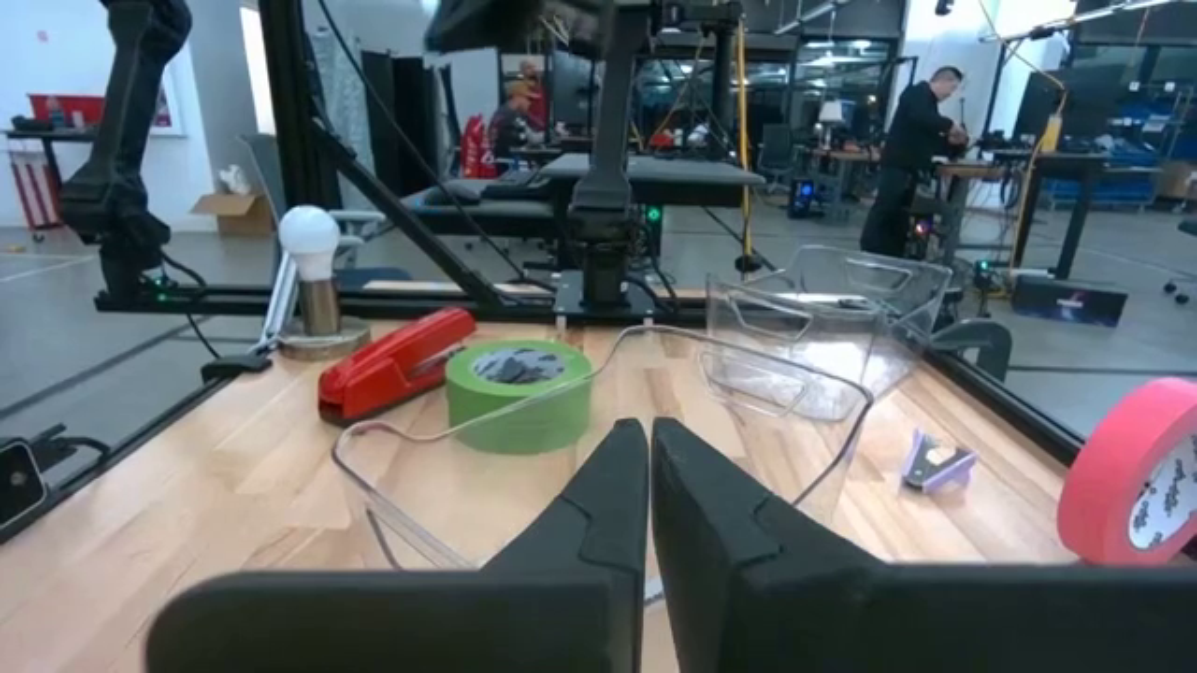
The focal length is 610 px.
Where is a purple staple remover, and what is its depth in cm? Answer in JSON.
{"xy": [924, 475], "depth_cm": 43.7}
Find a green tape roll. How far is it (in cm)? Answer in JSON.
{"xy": [500, 372], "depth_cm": 50.2}
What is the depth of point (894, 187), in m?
4.106
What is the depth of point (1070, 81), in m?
3.910
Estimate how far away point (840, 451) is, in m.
0.468
